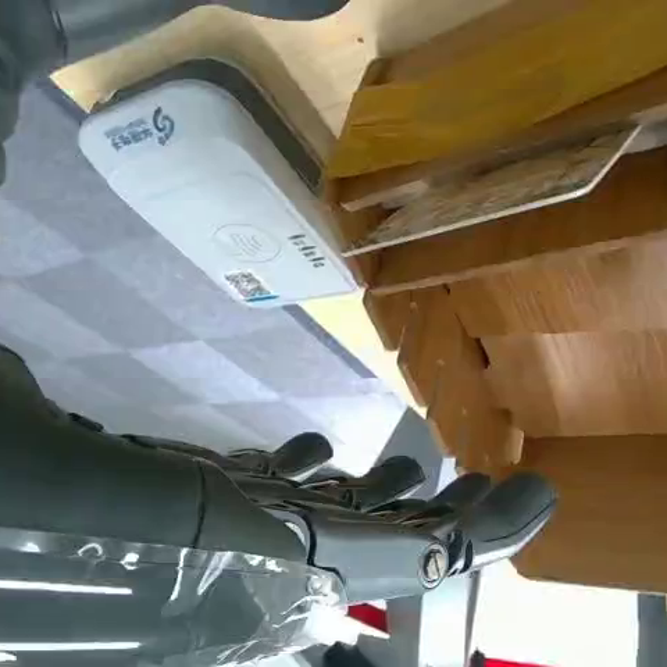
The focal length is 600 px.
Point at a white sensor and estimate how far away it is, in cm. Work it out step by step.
Pixel: (207, 195)
Endpoints: (135, 94), (300, 300)
Apparent size = √((300 − 135)² + (300 − 94)²) = 264 px
Real size ≈ 11.8 cm
Depth = focal length × real size ÷ apparent size = 600 × 11.8 ÷ 264 = 26.8 cm
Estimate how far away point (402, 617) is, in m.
1.25
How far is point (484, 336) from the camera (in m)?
0.24
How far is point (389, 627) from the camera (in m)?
1.25
